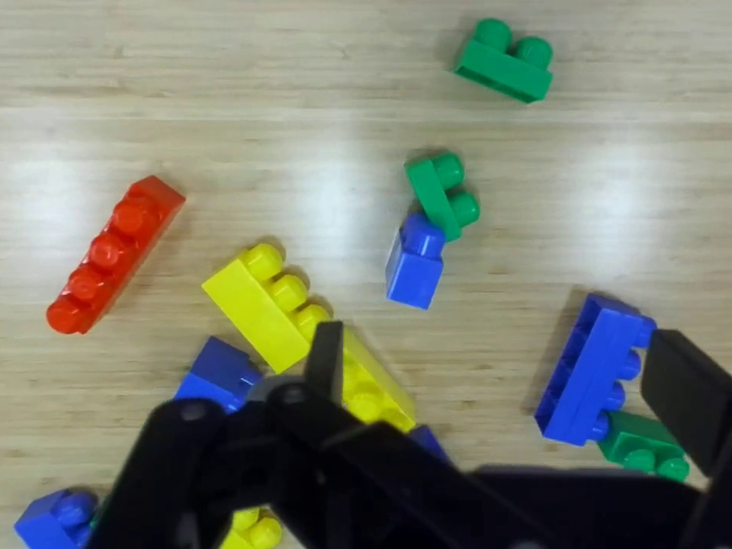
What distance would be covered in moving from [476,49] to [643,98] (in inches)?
5.50

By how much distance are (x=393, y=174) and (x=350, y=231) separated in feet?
0.19

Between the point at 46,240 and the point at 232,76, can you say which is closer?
the point at 232,76

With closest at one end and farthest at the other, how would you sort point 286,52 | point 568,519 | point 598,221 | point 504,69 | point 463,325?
point 568,519 < point 504,69 < point 286,52 < point 598,221 < point 463,325

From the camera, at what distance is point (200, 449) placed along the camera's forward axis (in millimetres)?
99

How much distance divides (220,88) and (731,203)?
1.324 ft

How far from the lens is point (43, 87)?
1.367ft

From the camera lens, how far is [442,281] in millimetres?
460

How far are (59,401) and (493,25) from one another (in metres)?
0.47

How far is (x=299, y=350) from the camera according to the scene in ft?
1.48

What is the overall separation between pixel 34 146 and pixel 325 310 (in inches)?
9.75

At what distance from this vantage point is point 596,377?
0.44 m

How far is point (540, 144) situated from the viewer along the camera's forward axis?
41.9 centimetres

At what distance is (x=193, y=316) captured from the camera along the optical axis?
47.9 cm

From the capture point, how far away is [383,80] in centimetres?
40.7

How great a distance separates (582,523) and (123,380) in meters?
0.49

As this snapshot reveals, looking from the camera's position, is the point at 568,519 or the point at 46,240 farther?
the point at 46,240

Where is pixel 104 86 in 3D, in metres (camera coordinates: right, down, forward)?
(-0.187, -0.135, 0.415)

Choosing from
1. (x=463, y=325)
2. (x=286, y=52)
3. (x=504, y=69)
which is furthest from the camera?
(x=463, y=325)

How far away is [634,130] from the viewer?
41.3 centimetres

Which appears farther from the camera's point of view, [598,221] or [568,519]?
[598,221]

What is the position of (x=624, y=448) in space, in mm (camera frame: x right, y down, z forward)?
(214, 144, 450)

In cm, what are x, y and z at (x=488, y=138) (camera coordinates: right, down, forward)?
(9.3, -10.3, 41.8)
